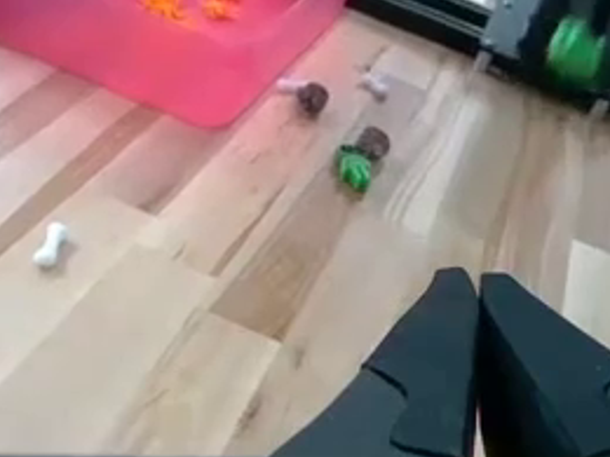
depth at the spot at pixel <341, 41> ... 61.3 cm
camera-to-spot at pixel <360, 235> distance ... 43.7 cm
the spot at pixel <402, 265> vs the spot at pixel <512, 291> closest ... the spot at pixel <512, 291>
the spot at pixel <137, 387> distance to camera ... 33.5 cm
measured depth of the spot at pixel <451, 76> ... 61.1 cm
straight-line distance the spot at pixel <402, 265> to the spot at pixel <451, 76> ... 24.5 cm
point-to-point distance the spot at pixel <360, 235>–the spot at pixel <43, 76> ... 22.1 cm
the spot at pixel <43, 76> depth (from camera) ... 48.8 cm
